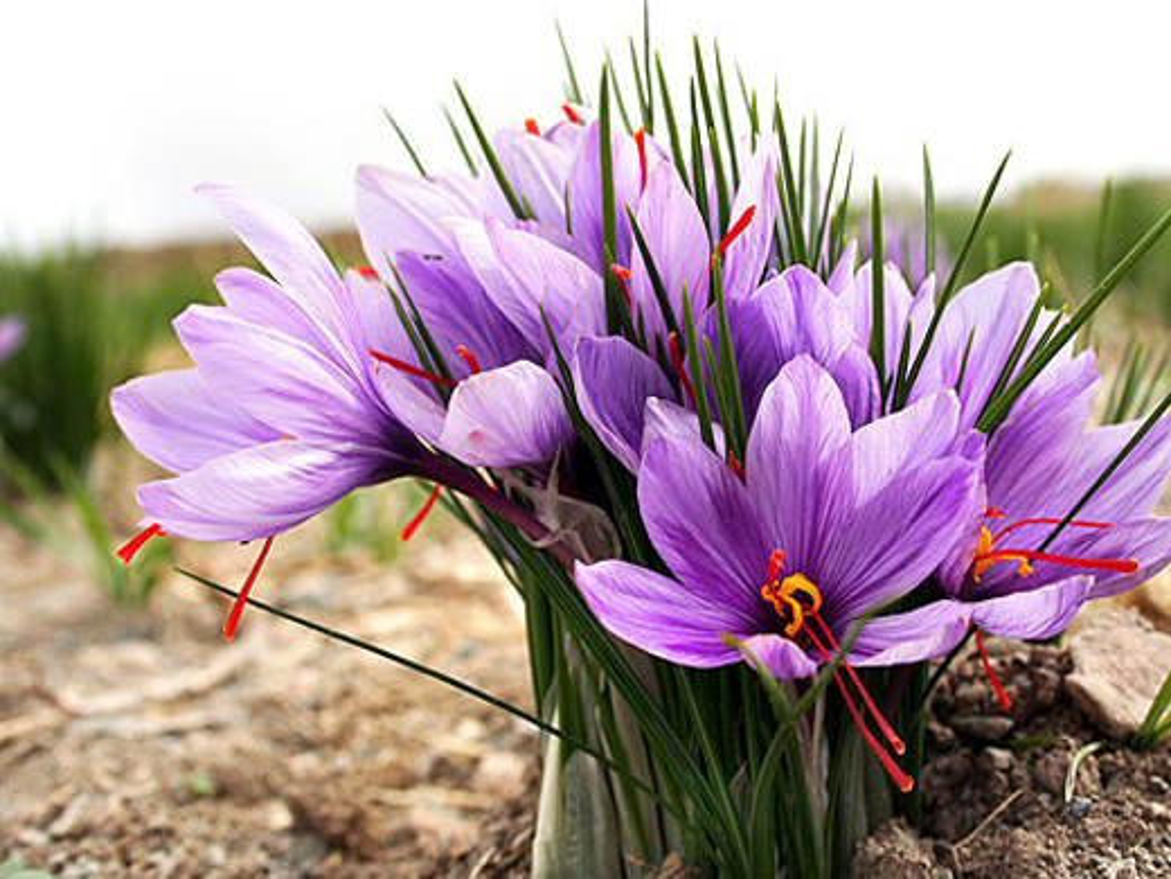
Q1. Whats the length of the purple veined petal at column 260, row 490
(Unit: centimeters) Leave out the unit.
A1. 3.3

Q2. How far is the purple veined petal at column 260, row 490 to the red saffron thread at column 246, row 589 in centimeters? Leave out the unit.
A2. 1.9

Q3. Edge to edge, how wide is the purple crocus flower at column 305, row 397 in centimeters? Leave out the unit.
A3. 5.9

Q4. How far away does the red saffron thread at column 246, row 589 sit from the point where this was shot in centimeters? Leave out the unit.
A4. 25.7

